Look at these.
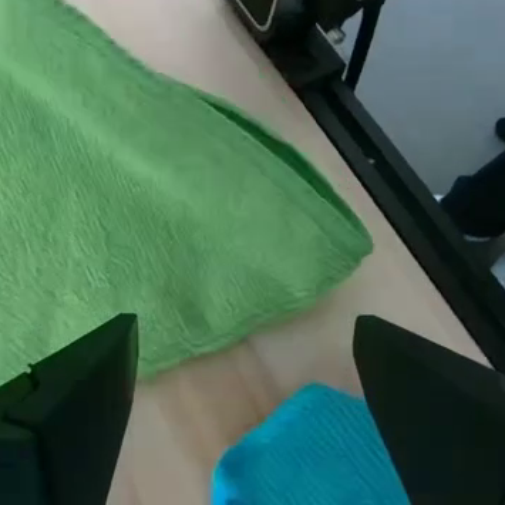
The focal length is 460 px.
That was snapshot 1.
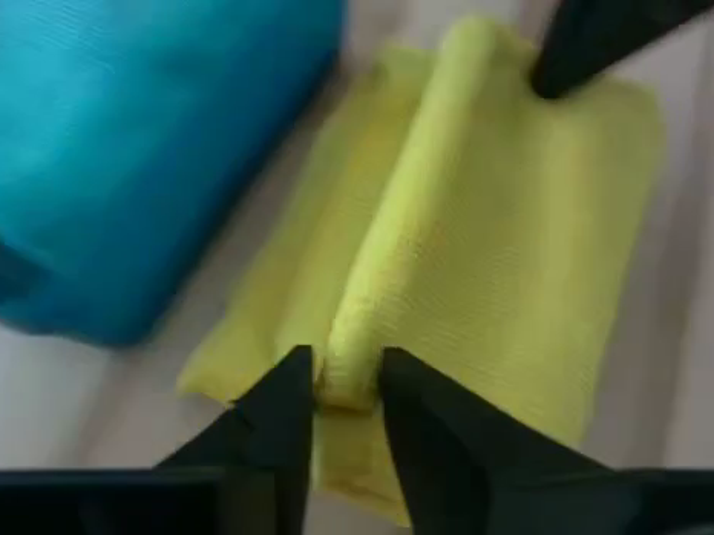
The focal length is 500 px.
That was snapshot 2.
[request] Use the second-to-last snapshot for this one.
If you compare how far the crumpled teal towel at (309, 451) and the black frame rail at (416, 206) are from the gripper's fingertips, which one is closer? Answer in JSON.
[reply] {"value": "crumpled teal towel"}
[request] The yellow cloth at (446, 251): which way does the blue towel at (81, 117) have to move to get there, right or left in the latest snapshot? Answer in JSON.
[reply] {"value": "right"}
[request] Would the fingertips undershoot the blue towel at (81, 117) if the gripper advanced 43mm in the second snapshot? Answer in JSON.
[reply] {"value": true}
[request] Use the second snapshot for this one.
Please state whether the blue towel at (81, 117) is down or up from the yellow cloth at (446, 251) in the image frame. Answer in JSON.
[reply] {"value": "up"}
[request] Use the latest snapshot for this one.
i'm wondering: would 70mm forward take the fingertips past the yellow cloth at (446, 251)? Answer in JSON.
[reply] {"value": true}
